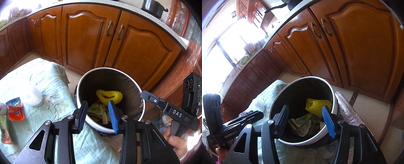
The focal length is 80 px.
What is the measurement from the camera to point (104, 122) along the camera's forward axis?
21.7 centimetres

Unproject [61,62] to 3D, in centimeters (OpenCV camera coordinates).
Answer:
(-40.6, -22.9, 80.0)

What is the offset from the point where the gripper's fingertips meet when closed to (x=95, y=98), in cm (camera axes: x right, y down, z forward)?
(-0.5, 2.3, 16.4)

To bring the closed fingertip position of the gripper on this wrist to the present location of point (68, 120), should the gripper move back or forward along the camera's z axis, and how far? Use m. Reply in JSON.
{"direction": "back", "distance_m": 0.062}

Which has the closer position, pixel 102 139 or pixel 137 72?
pixel 102 139

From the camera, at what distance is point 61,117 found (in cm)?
15.5

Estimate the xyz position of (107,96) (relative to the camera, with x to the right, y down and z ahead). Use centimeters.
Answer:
(3.7, 5.1, 27.4)

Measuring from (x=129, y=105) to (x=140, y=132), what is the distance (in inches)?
8.39

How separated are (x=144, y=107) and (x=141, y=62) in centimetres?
37.7

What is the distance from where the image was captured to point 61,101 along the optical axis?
0.584 feet

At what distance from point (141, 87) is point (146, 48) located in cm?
33.8

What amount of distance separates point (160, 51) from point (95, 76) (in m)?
0.44

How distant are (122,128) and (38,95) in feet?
0.73

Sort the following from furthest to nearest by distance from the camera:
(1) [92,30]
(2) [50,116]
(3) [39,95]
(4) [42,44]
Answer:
(4) [42,44] > (1) [92,30] > (3) [39,95] > (2) [50,116]

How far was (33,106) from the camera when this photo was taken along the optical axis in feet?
0.50

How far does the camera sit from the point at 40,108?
0.15 meters

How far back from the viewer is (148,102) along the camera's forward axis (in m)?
0.60

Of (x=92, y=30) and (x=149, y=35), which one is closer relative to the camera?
(x=149, y=35)

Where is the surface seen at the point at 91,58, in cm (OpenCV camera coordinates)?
(-4.6, -19.5, 60.2)

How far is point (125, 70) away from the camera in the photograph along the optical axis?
1.814 ft

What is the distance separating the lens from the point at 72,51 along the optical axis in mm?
626

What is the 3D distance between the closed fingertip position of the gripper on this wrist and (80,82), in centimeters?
8.3

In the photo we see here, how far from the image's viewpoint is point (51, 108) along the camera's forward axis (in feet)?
0.54

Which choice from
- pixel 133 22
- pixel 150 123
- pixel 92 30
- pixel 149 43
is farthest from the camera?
pixel 92 30

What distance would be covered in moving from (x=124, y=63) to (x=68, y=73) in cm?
59.1

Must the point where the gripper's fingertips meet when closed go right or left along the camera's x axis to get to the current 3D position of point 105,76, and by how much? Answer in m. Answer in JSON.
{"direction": "right", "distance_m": 0.029}

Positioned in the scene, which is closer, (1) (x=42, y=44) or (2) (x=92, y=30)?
(2) (x=92, y=30)
